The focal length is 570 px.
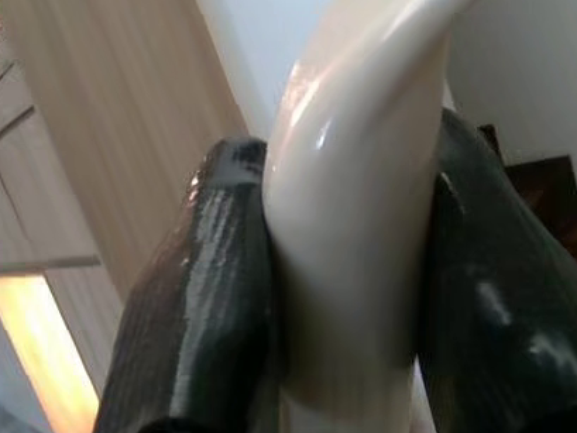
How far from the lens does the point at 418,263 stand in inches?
2.69

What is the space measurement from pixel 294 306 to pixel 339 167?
20 mm

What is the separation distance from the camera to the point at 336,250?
2.55 inches

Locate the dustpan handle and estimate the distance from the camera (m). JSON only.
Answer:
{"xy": [387, 116], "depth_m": 0.058}

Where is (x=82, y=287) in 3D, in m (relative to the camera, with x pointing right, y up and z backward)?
(-0.410, -0.139, -1.143)

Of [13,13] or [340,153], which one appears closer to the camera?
[340,153]

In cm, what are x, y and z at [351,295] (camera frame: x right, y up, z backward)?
(0.7, -0.9, -6.8)

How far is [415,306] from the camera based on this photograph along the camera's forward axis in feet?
0.236

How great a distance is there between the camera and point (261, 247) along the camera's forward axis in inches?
2.53

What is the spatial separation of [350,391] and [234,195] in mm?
31

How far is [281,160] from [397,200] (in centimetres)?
1.3

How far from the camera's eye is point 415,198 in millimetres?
63

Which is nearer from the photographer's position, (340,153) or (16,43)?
(340,153)

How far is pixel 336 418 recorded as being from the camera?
0.270ft

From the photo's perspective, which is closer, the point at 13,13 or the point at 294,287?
the point at 294,287

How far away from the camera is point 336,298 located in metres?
0.068

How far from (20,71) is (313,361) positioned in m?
1.011

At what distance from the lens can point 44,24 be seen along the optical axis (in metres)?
0.958
